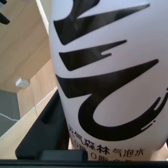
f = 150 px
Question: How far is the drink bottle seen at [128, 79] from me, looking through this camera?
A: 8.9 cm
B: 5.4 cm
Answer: B

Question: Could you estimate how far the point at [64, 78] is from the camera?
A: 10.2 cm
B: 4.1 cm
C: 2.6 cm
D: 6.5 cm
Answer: D

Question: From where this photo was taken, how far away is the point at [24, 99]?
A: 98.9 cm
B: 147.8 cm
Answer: B

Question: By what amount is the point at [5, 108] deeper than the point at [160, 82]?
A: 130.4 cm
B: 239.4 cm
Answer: A

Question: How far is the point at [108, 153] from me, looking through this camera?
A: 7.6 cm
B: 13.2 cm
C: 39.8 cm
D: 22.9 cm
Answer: A

